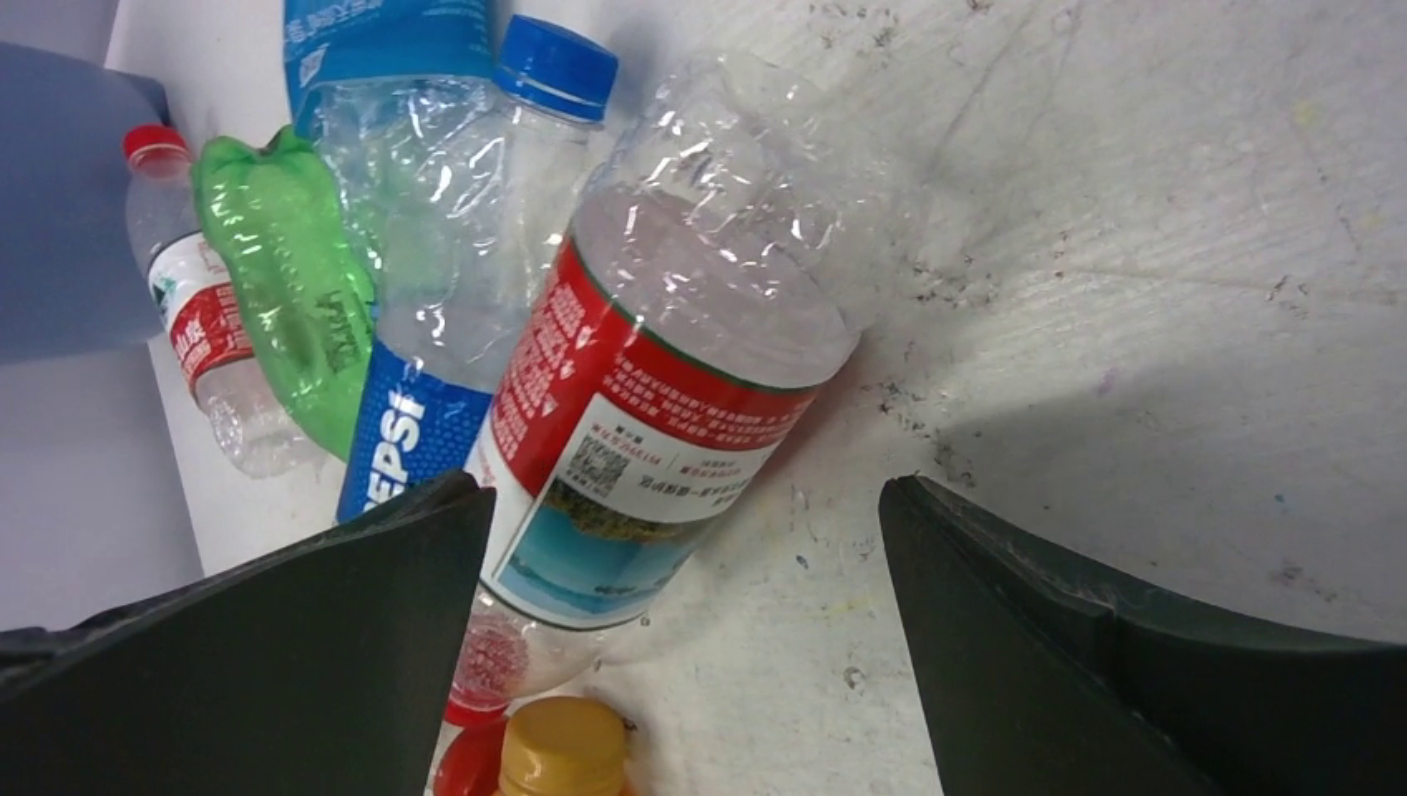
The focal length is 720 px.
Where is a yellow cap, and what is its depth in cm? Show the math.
Position in the image: (564, 742)
Edge pixels: (503, 746), (624, 746)
Size in the image = 624 − 503 = 121 px
True size ≈ 3.9 cm
Distance = focal length × true size / size in the image = 720 × 3.9 / 121 = 23.2 cm
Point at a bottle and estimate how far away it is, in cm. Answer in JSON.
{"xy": [266, 446], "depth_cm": 38.7}
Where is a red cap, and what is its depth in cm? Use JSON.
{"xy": [148, 136], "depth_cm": 42.8}
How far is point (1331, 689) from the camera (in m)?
0.05
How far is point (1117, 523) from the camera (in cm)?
13.5
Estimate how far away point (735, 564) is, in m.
0.20
